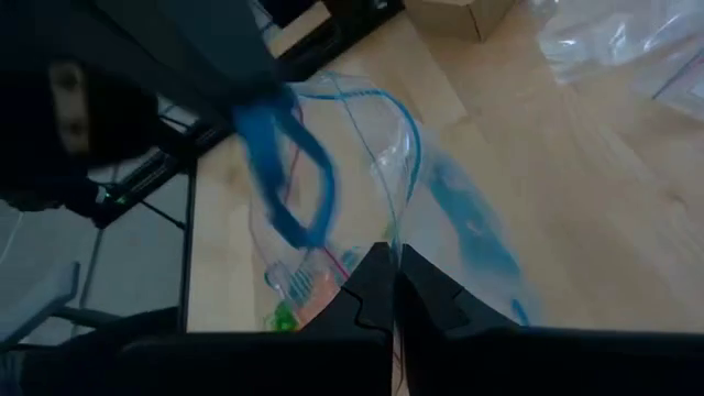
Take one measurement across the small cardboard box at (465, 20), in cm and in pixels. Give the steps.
Real size ≈ 10.6 cm
Edge pixels: (411, 20), (501, 20)
Apparent size = 501 - 411 = 90 px
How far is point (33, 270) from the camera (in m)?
2.63
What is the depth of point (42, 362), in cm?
69.0
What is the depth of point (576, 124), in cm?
29.6
